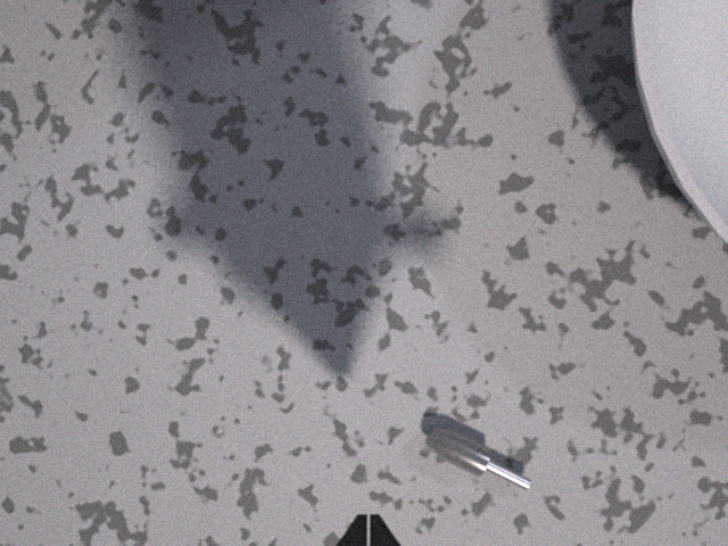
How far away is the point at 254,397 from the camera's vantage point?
204 mm

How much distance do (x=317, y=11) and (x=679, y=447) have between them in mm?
205

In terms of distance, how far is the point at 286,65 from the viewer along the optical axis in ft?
0.654

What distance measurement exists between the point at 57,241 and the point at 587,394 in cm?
20.6

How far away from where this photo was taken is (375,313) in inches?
7.88

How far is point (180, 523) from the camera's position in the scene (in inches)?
8.18

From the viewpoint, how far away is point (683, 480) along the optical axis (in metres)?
0.195

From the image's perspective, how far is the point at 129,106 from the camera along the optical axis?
204mm

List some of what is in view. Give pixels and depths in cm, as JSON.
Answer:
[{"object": "plug", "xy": [469, 455], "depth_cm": 18.9}]

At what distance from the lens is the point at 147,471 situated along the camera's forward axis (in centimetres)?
20.8

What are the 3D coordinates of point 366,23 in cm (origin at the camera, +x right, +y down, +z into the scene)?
(0.1, -9.1, 19.7)

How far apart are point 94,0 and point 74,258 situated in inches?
3.83

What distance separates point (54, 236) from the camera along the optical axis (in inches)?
8.16

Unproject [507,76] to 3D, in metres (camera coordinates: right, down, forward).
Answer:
(0.052, -0.070, 0.194)

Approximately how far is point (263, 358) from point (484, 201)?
100 mm
